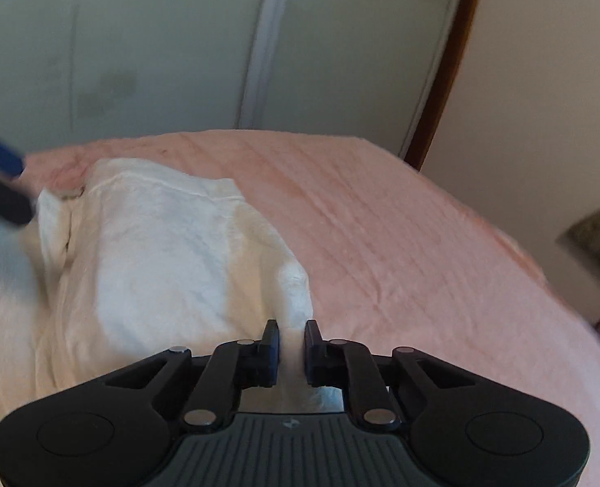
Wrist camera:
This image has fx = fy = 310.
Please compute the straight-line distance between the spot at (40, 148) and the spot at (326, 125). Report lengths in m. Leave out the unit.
0.874
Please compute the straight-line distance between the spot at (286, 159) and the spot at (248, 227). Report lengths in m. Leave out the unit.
0.215
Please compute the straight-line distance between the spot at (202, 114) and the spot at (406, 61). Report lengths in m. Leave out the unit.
0.807
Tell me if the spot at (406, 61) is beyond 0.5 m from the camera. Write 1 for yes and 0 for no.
1
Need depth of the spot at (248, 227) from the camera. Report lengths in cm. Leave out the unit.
17.5
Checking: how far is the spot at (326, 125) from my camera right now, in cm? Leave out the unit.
99.6
